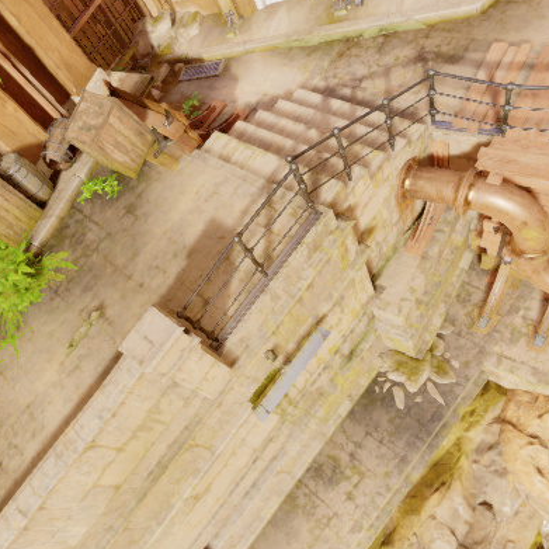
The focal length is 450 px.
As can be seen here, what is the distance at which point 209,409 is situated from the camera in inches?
230

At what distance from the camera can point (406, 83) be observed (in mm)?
8497

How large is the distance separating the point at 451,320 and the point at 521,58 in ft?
15.4

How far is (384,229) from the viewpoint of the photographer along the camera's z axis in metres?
8.11

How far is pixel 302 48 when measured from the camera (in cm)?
987

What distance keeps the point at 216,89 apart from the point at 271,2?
227 cm

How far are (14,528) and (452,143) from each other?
8.11m

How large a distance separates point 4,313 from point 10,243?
1247 millimetres

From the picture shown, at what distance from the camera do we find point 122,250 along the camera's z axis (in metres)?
7.32

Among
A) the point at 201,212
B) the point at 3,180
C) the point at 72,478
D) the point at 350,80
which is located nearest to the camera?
the point at 72,478

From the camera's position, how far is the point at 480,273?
9.79m

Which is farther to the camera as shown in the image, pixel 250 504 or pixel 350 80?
pixel 350 80

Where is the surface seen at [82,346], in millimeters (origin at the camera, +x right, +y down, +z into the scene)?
(-2940, 1122, 6676)

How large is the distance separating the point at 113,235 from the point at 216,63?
5.18 m

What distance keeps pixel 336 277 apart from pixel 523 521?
23.0 feet

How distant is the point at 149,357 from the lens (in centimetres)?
466

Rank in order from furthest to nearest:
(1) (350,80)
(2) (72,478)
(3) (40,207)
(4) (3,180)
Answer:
(1) (350,80) → (3) (40,207) → (4) (3,180) → (2) (72,478)

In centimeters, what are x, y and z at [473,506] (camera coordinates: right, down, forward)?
(416, 486, 890)

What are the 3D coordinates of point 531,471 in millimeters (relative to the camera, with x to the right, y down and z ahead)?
(5065, 3911, 8543)

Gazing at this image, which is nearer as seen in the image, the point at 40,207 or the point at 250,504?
the point at 250,504

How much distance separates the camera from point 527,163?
6.87 meters

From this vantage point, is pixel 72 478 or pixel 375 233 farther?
pixel 375 233

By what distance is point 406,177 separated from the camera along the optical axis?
24.9 feet
